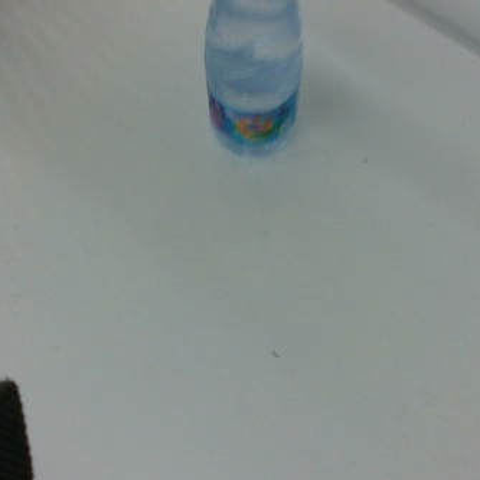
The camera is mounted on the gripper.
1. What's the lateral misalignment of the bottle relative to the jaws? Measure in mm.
That's 5 millimeters to the left.
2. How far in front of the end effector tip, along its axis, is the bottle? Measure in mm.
330 millimeters ahead.
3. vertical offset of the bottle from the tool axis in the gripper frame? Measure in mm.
57 millimeters up in the wrist view.
